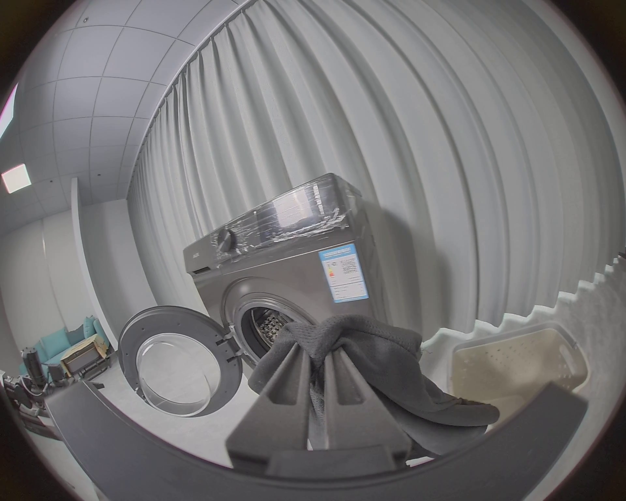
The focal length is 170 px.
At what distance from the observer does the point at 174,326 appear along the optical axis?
1.383ft

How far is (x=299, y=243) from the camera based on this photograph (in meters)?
0.33

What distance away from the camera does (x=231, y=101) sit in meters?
0.89

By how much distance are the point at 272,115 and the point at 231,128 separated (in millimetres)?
324

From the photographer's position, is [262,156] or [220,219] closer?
[262,156]

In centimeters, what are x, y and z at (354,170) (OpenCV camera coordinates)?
(18.3, -35.7, 71.3)

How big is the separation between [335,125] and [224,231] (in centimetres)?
68.1

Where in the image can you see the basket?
[520,366]

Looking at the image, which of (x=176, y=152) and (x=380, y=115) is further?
(x=176, y=152)

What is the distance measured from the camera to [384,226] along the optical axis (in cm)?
76.8

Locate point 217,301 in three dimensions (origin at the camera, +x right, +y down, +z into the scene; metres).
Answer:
(-0.328, 0.175, 0.513)

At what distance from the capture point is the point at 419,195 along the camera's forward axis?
65.4 cm

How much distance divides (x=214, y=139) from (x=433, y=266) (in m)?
1.60

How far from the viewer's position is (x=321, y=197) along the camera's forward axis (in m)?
0.29

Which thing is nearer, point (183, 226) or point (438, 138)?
point (438, 138)

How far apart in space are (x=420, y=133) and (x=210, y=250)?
35.87 inches

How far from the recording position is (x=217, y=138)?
100.1 centimetres

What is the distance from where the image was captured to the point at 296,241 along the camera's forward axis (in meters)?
0.33
